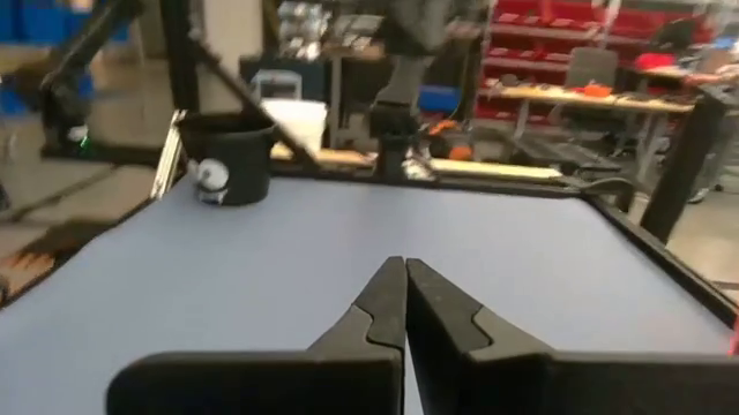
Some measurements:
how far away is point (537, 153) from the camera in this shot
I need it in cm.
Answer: 221.2cm
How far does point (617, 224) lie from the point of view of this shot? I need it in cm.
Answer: 59.6cm
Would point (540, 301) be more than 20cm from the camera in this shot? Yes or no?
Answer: yes
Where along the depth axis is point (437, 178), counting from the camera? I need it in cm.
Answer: 69.1cm
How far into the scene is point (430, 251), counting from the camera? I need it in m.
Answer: 0.490m
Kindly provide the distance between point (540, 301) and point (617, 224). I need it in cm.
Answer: 28.5cm
